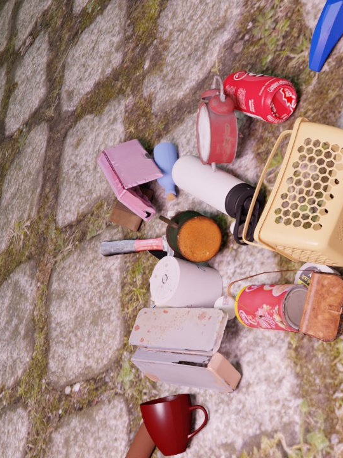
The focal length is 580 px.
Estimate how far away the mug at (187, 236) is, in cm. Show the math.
Opposite edges: (165, 235), (221, 235)
Physical span parallel to the image plane: about 10.0 cm
Apparent span = 221 - 165 = 56 px
Depth = focal length * physical span / apparent span = 580 * 10.0 / 56 = 103.6 cm
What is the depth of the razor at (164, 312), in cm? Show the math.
Opposite edges: (156, 306), (161, 351)
Physical span parallel to the image plane: about 8.7 cm
Apparent span = sqrt((161 - 156)^2 + (351 - 306)^2) = 45 px
Depth = focal length * physical span / apparent span = 580 * 8.7 / 45 = 112.1 cm
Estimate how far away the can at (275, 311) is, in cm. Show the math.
Opposite edges: (235, 308), (303, 308)
Physical span parallel to the image plane: about 10.0 cm
Apparent span = 303 - 235 = 68 px
Depth = focal length * physical span / apparent span = 580 * 10.0 / 68 = 85.3 cm
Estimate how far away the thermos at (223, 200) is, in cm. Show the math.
Opposite edges: (174, 164), (253, 239)
Physical span parallel to the image plane: about 19.8 cm
Apparent span = sqrt((253 - 174)^2 + (239 - 164)^2) = 109 px
Depth = focal length * physical span / apparent span = 580 * 19.8 / 109 = 105.4 cm
